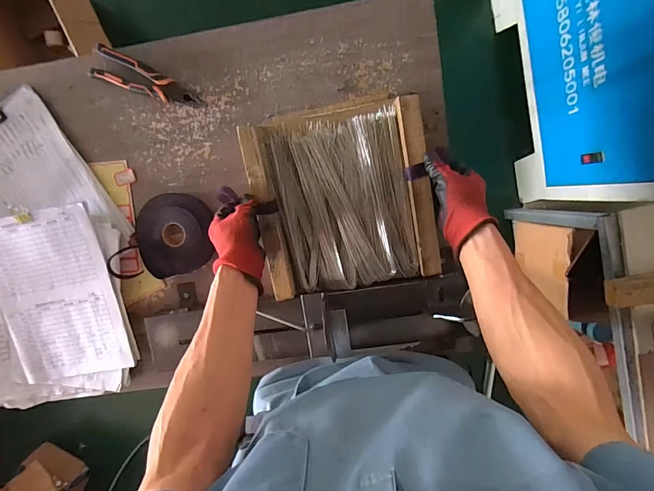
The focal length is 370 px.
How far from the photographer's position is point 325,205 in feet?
1.936

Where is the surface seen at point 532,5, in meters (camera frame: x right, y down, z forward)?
(0.540, -0.629, 0.972)

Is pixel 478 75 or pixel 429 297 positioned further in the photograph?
pixel 478 75

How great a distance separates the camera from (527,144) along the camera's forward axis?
119.4 centimetres

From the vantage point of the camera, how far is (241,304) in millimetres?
454

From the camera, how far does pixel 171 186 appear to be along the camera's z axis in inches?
25.24

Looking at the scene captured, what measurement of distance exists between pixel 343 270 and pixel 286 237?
0.109 m

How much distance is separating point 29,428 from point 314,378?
174.2cm

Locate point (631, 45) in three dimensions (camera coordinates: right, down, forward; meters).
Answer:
(0.580, -0.381, 0.705)

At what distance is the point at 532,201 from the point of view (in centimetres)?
117.0

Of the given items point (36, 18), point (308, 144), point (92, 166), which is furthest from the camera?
point (36, 18)

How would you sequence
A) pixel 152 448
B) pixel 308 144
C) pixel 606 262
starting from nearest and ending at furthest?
pixel 152 448
pixel 308 144
pixel 606 262

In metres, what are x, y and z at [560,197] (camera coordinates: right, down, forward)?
(0.660, -0.135, 1.044)

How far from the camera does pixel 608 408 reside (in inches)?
12.94

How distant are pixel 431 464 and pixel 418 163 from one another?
400 millimetres

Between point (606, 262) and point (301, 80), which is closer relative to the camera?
point (301, 80)

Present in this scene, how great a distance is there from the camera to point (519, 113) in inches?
46.77

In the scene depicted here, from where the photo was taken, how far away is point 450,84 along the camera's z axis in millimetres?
1307

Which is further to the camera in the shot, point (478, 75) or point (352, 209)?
point (478, 75)

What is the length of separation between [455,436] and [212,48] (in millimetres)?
630

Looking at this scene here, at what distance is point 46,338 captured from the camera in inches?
26.29

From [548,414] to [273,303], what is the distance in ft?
1.331

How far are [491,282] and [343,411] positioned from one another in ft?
0.736
